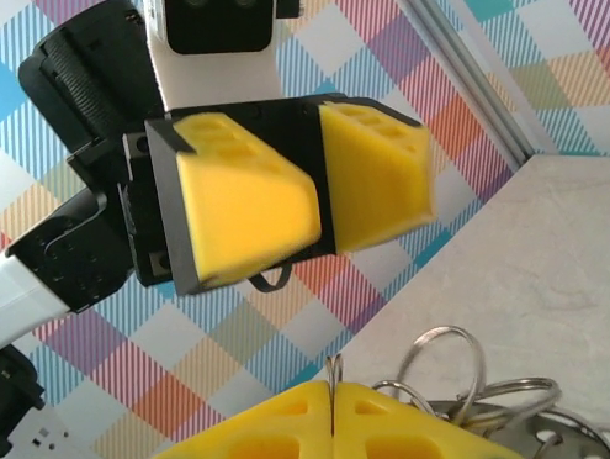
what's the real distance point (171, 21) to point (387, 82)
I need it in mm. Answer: Looks like 698 millimeters.
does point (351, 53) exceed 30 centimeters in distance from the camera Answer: yes
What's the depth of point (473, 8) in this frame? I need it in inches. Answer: Depth: 28.6 inches.
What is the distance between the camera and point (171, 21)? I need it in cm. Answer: 17.2 centimeters or so.
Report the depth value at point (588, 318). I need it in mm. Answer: I'd say 514 millimeters.
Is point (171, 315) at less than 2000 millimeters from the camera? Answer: yes
